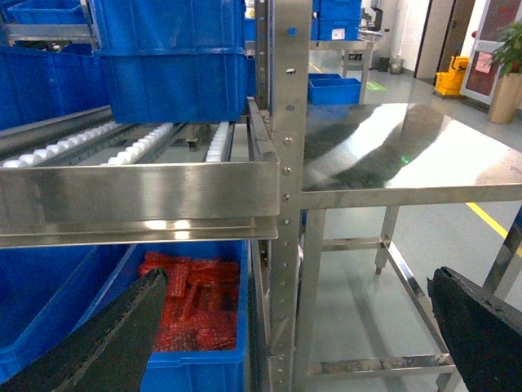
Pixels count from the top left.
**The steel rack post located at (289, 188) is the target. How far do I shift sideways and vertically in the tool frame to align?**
Right: 2.1 centimeters, down: 17.6 centimeters.

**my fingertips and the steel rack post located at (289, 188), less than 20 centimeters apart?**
No.

